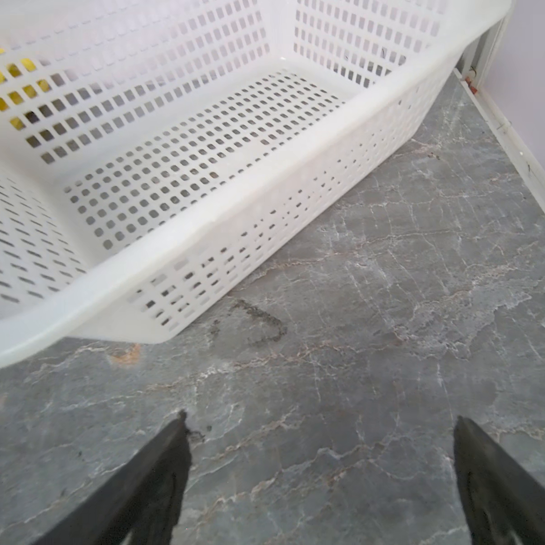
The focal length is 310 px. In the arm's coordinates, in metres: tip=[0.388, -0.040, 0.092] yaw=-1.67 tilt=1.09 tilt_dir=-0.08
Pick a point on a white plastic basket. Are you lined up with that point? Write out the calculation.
White plastic basket: at (162, 245)
Going straight down, the gripper lands at: (323, 466)
Error right in the picture ≈ -0.054 m
Error up in the picture ≈ 0.054 m
Picture right, in the arm's axes = (cos(yaw), sin(yaw)) = (cos(-1.67), sin(-1.67)) = (-0.099, -0.995)
Picture up, in the arm's axes = (-sin(yaw), cos(yaw)) = (0.995, -0.099)
Move = error right * picture right + error up * picture up = -0.054 * (-0.099, -0.995) + 0.054 * (0.995, -0.099) = (0.059, 0.048) m
New position = tip + move = (0.388, -0.040) + (0.059, 0.048) = (0.447, 0.008) m
Distance to move = sqrt(0.059^2 + 0.048^2) = 0.076 m
Lined up (within 0.02 m)? 0.076 >= 0.02, so no
